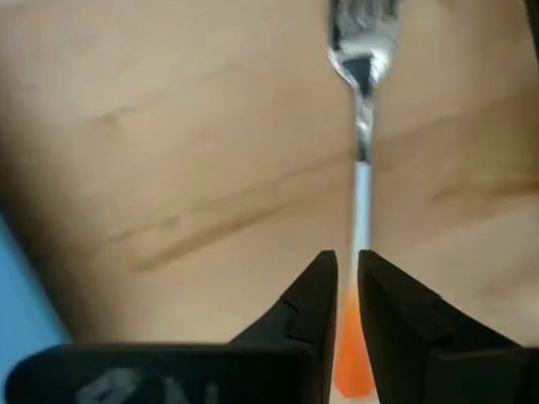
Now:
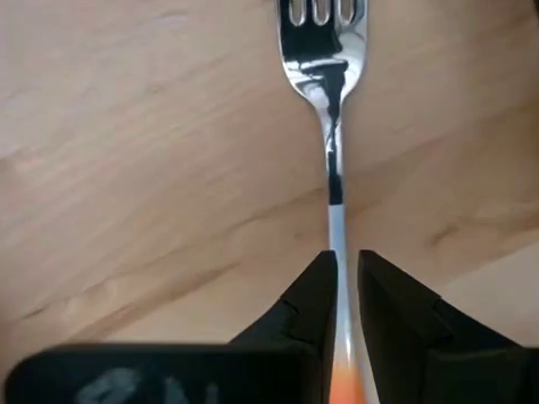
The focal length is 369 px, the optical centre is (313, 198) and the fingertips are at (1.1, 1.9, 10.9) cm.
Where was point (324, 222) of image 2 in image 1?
[352, 178]
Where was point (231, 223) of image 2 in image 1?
[282, 174]
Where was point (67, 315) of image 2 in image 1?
[147, 240]
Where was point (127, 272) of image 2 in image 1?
[198, 209]
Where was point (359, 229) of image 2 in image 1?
[380, 185]
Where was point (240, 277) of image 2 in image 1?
[286, 217]
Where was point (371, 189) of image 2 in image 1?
[391, 154]
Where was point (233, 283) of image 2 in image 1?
[280, 223]
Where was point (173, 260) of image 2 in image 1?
[235, 201]
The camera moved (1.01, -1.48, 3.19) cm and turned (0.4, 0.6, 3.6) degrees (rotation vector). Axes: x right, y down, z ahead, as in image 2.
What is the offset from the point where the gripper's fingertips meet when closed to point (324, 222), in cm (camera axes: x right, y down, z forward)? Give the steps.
In image 1: (352, 178)
Lens distortion: small
Without the rotation = (352, 178) rotated by (-0.4, -0.6, -3.6) degrees = (347, 178)
Disparity in y = 178 − 222 = -44 px
Pixels from centre = 178 − 198 = -20 px
Depth = (focal length × move down − pixels from centre × move ahead) ÷ disparity = (369 × (-1.48) − (-20) × 3.19) ÷ (-44) = (-546.12 − (-63.8)) ÷ (-44) = -482.32 ÷ (-44) = 11.0 cm
Right of the camera = (x − centre x) × depth ÷ focal length = (324 − 313) × 11.0 ÷ 369 = 0.3 cm
Down from the camera = (y − centre y) × depth ÷ focal length = (222 − 198) × 11.0 ÷ 369 = 0.7 cm
Offset = (right, down, depth) − fingertips = (0.3, 0.7, 11.0) − (1.1, 1.9, 10.9) = (-0.8, -1.2, 0.1) cm
Would closing now pinch that exact spot? maybe
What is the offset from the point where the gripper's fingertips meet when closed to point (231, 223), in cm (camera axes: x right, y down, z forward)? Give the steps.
In image 1: (282, 174)
Lens distortion: small
Without the rotation = (282, 174) rotated by (-0.4, -0.6, -3.6) degrees = (277, 179)
Disparity in x = 277 − 231 = 46 px
Pixels from centre = 277 − 313 = -36 px
Depth = (focal length × move right − pixels from centre × move ahead) ÷ disparity = (369 × 1.01 − (-36) × 3.19) ÷ 46 = (372.69 − (-114.84)) ÷ 46 = 487.53 ÷ 46 = 10.6 cm
Right of the camera = (x − centre x) × depth ÷ focal length = (231 − 313) × 10.6 ÷ 369 = -2.4 cm
Down from the camera = (y − centre y) × depth ÷ focal length = (223 − 198) × 10.6 ÷ 369 = 0.7 cm
Offset = (right, down, depth) − fingertips = (-2.4, 0.7, 10.6) − (1.1, 1.9, 10.9) = (-3.5, -1.2, -0.3) cm
Would closing now pinch that exact spot? maybe
